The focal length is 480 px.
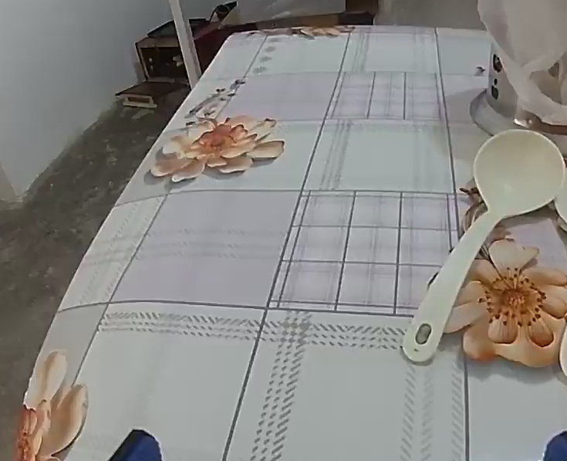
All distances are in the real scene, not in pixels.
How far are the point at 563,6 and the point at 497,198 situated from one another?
0.136 meters

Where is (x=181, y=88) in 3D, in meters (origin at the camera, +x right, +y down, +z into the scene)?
(-0.389, -0.539, 1.710)

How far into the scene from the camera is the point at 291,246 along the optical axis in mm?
272

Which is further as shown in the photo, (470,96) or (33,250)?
(33,250)

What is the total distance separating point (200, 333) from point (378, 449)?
0.350ft

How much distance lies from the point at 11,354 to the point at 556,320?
1.029 m

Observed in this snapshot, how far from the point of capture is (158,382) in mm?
213

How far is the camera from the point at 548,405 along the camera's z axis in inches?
6.67

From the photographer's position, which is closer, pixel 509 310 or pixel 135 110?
pixel 509 310

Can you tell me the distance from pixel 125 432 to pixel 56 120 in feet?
5.103

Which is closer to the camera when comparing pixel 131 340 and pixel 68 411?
pixel 68 411

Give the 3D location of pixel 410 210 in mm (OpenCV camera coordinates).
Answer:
(76, -13, 281)

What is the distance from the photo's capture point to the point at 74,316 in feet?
0.868

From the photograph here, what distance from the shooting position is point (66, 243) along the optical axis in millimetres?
1142

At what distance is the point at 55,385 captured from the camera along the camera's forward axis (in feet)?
0.740

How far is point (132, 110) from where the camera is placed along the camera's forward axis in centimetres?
168.1

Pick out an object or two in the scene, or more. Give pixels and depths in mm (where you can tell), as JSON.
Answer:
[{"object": "metal utensil holder", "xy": [548, 129]}, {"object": "flowered tablecloth", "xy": [270, 268], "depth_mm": 261}, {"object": "round-bowled ladle", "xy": [501, 206], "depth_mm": 259}]

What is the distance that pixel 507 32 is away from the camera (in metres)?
0.274
